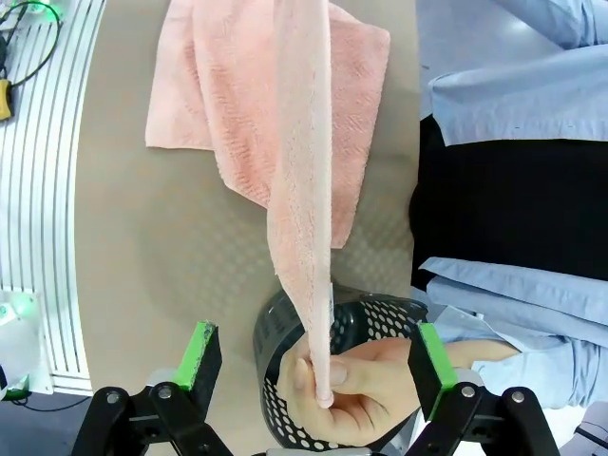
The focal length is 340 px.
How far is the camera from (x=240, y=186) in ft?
1.622

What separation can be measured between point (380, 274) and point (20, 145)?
30.44 inches

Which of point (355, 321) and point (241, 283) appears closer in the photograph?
point (355, 321)

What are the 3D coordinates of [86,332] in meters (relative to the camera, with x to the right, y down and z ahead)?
(-0.357, 0.159, 0.466)

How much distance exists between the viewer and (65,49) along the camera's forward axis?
0.523 m

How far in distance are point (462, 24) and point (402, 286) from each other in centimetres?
187.9

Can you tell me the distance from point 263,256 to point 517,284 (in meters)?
0.386

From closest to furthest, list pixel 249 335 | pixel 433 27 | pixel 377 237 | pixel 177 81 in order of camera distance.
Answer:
pixel 177 81 < pixel 249 335 < pixel 377 237 < pixel 433 27

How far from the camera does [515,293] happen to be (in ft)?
1.364

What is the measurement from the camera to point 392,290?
0.624 m

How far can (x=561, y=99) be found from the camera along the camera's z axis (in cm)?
36.1

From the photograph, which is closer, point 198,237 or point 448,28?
point 198,237

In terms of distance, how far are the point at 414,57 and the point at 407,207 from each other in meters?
0.302

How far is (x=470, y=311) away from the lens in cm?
47.4

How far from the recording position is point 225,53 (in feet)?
1.619

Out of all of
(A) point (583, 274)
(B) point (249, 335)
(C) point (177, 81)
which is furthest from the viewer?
(B) point (249, 335)

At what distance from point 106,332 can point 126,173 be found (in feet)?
0.837

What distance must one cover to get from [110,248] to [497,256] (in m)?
0.584

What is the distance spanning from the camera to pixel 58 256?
566mm

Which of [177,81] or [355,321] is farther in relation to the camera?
[177,81]

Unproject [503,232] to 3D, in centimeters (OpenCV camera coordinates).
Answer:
(29.1, -0.3, 45.0)

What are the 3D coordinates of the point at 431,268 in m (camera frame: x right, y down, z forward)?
(0.209, 0.056, 0.546)

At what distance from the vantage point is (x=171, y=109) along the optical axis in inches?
18.87
